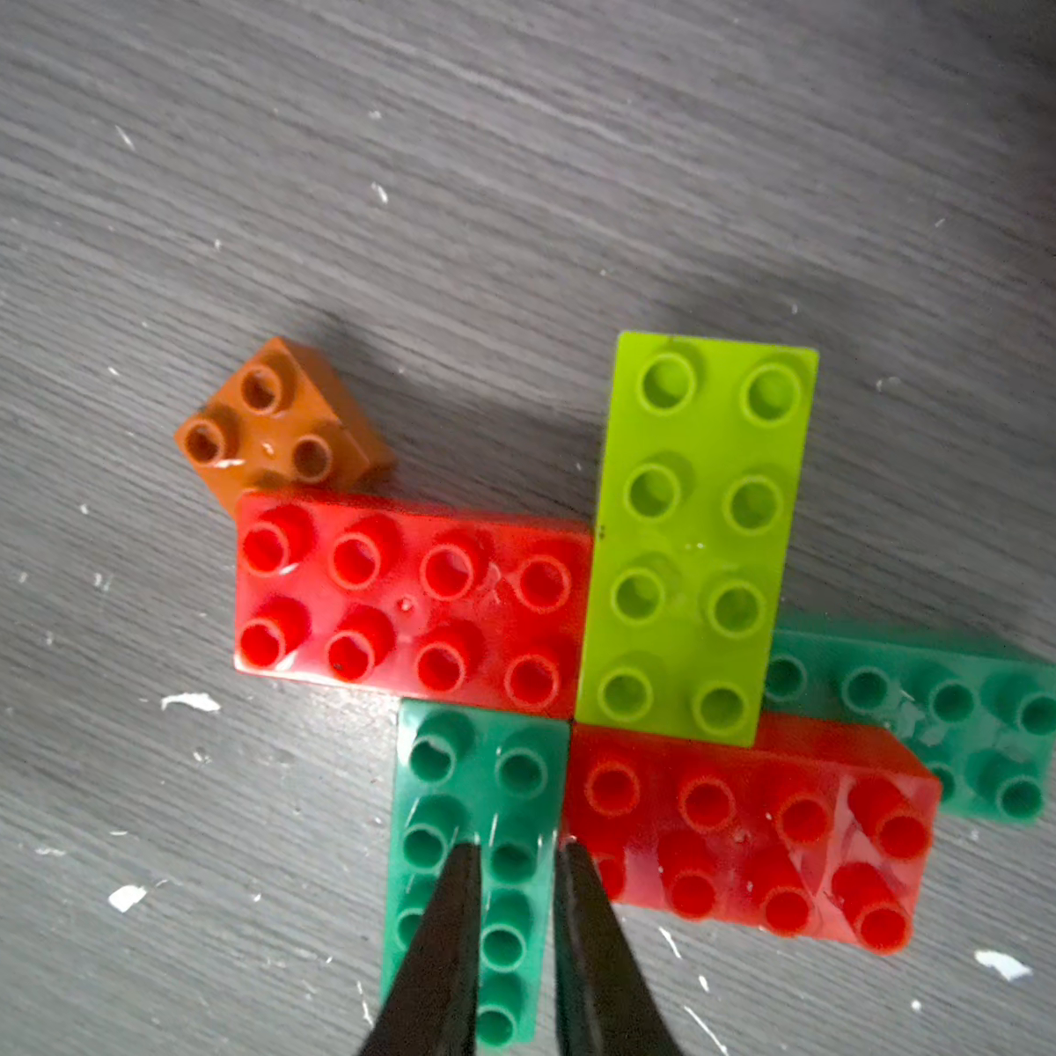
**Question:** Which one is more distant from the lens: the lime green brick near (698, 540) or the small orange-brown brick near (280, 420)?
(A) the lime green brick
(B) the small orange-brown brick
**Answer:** (B)

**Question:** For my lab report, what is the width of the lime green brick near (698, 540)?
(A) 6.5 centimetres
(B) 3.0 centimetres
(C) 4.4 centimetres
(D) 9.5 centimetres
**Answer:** (B)

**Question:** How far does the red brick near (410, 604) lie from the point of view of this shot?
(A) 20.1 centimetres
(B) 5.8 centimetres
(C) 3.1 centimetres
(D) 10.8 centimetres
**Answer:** (D)

